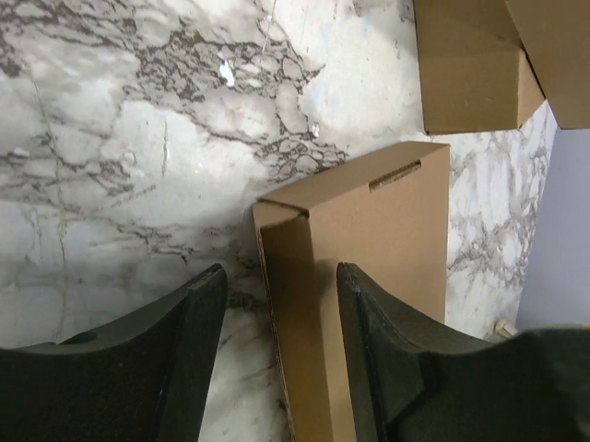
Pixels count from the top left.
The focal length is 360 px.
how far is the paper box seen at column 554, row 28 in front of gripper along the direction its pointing 10.2 centimetres.
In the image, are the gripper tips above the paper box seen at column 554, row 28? No.
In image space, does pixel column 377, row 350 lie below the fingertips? Yes.
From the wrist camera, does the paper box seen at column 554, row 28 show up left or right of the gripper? Right.
